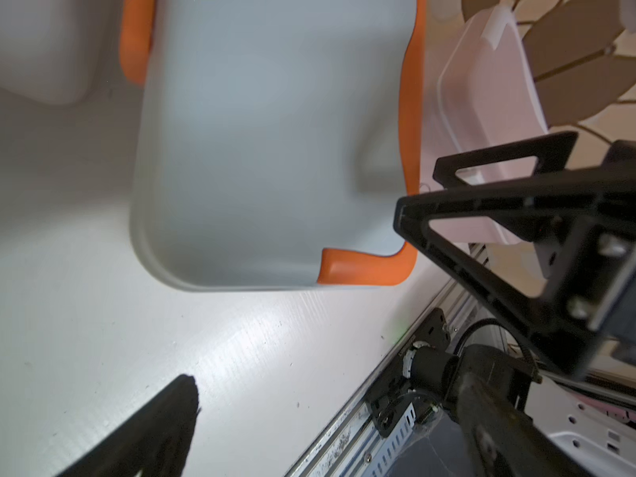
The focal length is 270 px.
The pink kit at (x=481, y=123) — how far ahead of the fingertips along the approach axis? Roughly is fine. About 19 centimeters.
The pink kit at (x=481, y=123) — how much sideways and how much up or down to line up? Roughly is fine. Right 14 centimeters, up 7 centimeters.
